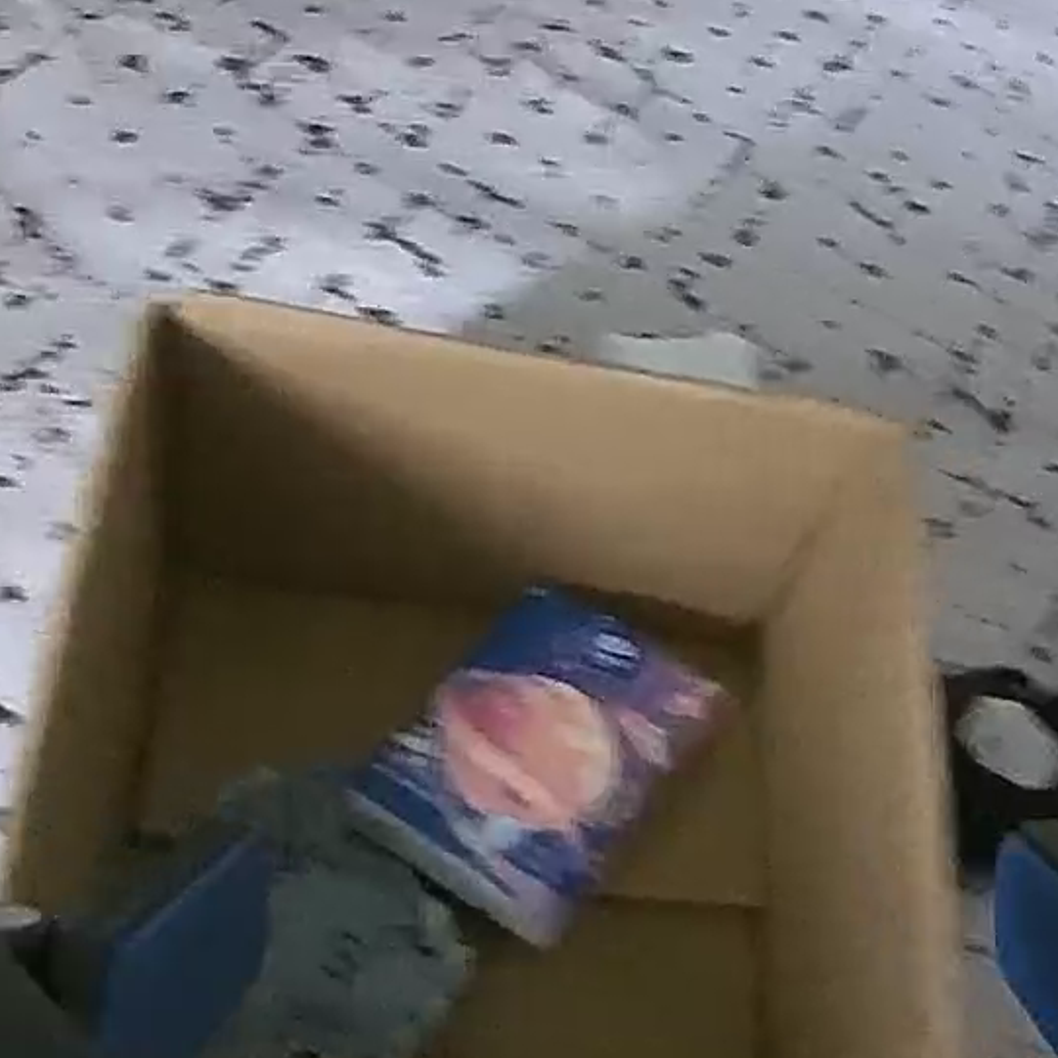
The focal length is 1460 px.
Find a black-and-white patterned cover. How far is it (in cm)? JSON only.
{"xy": [591, 2], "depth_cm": 49.4}
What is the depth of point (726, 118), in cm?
47.8
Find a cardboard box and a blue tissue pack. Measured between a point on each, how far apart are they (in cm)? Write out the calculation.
Cardboard box: at (319, 505), depth ≈ 30.8 cm
Blue tissue pack: at (536, 751), depth ≈ 29.8 cm
Difference across the image ≈ 7.0 cm
Depth difference = 30.8 - 29.8 = 1.0 cm
Distance = sqrt(difference across the image^2 + depth difference^2) = sqrt(7.0^2 + 1.0^2) = 7.1 cm
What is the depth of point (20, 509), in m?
0.330
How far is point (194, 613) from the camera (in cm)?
32.3
